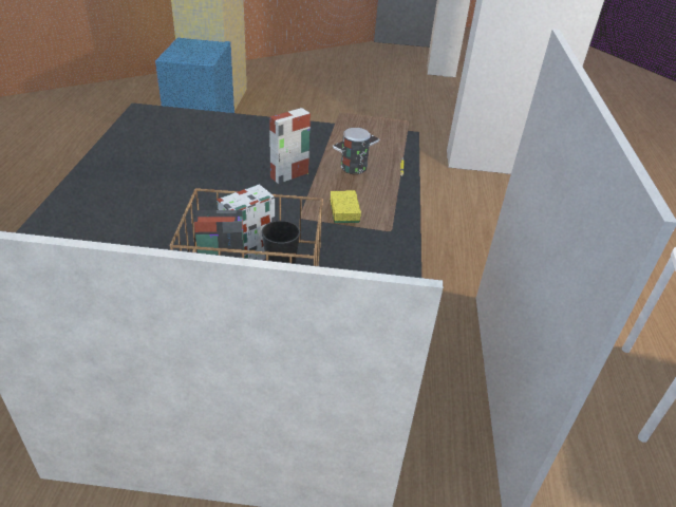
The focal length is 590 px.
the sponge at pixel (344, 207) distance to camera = 1.44 m
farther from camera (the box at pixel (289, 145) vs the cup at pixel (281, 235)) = the box
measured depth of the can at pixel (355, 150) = 1.57 m
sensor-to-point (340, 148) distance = 1.72 m
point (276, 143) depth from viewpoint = 1.50 m
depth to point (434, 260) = 2.44 m
